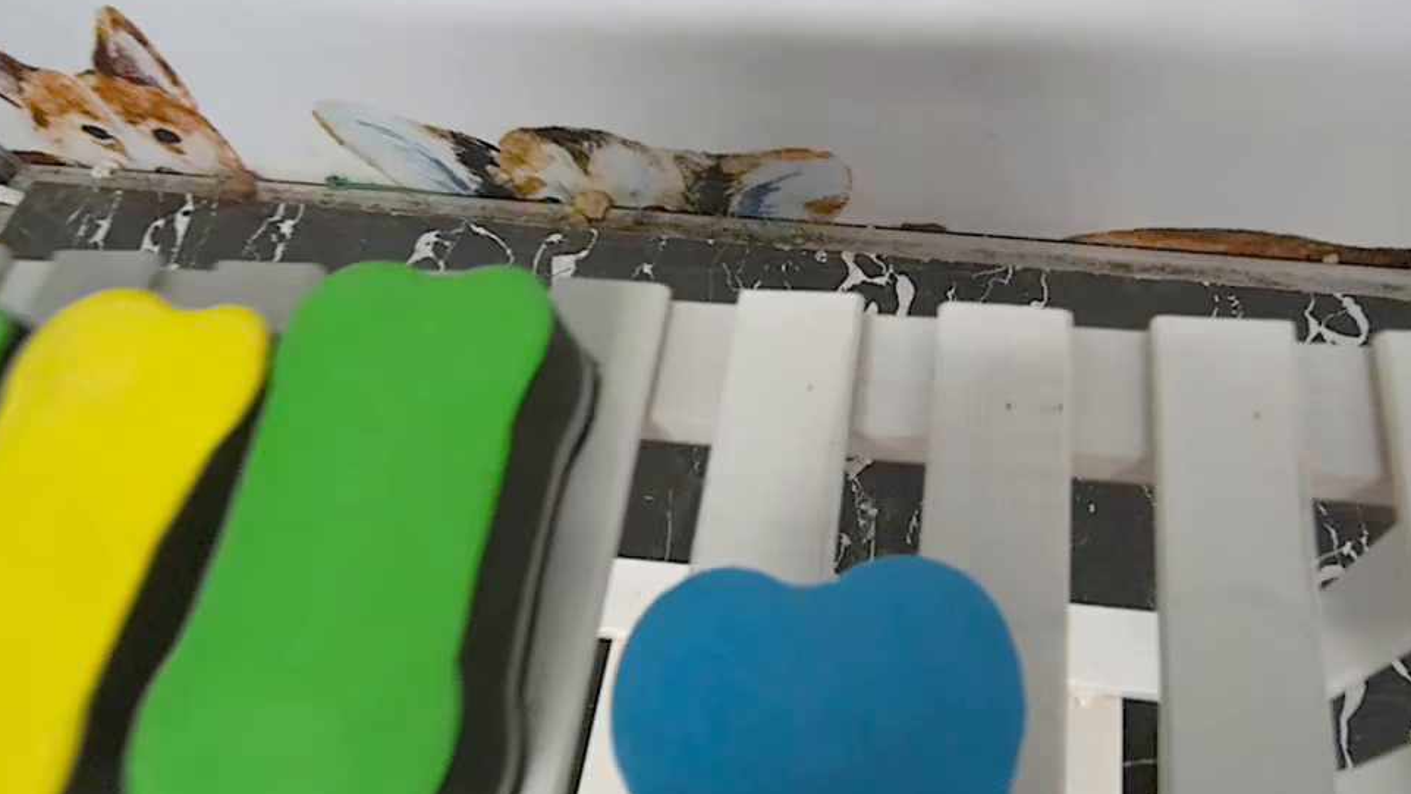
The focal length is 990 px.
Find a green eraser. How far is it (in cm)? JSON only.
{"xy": [333, 714], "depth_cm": 11.2}
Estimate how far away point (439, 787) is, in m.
0.108
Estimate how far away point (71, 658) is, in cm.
11.8
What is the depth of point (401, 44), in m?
0.497
